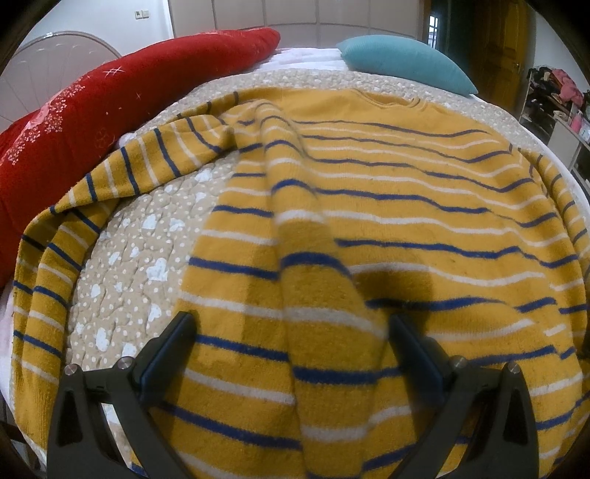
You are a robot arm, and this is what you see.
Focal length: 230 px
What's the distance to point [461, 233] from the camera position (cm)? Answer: 11.8 cm
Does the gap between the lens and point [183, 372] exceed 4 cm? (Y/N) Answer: Y
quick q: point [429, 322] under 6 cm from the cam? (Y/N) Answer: N
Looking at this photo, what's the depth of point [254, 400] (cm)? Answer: 7.9 cm
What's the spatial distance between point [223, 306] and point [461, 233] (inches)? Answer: 5.9 in
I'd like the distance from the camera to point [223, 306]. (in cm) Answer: 10.4 cm
